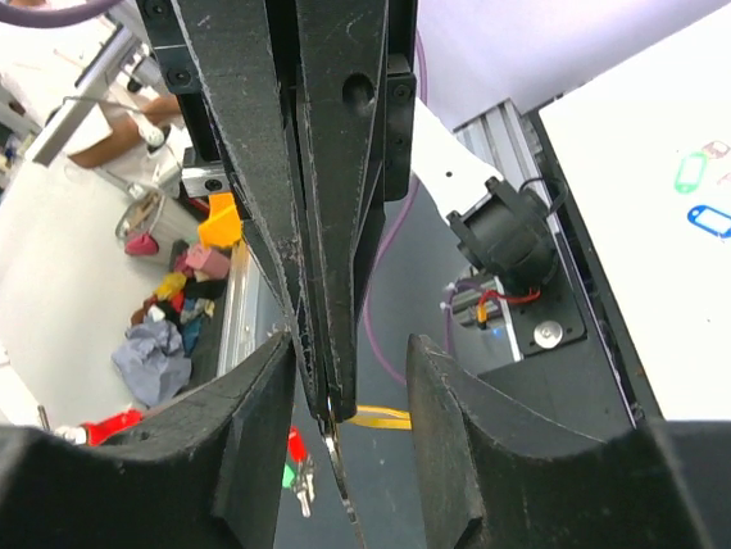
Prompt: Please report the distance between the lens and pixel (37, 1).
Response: 128.9 centimetres

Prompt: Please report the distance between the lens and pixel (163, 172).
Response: 136.8 centimetres

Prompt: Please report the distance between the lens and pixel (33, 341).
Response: 205.1 centimetres

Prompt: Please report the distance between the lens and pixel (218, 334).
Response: 237.6 centimetres

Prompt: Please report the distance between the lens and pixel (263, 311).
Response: 85.3 centimetres

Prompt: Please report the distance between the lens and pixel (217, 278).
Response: 258.5 centimetres

